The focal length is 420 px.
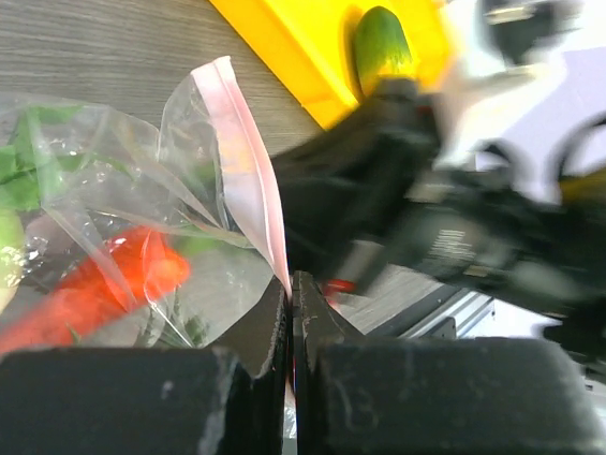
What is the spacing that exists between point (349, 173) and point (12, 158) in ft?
0.640

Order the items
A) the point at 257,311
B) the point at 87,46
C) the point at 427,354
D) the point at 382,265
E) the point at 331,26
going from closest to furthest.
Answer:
the point at 427,354 → the point at 257,311 → the point at 382,265 → the point at 87,46 → the point at 331,26

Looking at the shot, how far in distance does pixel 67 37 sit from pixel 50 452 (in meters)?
0.281

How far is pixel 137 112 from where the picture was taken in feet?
0.916

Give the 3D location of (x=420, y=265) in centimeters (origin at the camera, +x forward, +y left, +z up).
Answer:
(20.0, -5.6, -1.8)

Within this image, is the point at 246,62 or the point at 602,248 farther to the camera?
the point at 246,62

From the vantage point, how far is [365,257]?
19.0 cm

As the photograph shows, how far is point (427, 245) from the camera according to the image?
190 mm

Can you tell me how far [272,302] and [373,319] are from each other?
1.340 ft

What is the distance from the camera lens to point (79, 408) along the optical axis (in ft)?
0.099

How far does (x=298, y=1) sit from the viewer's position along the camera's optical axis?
0.394 meters

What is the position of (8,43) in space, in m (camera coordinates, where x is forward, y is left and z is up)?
(0.224, 0.159, 0.099)

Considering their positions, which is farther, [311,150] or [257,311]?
[311,150]

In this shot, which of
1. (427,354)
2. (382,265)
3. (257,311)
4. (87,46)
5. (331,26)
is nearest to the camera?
(427,354)

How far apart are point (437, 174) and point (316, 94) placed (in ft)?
0.740

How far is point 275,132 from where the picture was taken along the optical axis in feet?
1.229

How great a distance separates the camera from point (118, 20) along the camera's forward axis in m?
0.269

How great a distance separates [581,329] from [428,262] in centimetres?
8.9

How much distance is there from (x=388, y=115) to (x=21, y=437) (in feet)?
0.518

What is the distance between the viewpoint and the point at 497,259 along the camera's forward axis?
19.2 centimetres

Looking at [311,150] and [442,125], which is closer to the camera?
[442,125]

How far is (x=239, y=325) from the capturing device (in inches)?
3.72

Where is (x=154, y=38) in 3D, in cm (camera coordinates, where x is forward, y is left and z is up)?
(28.8, 10.2, 13.1)
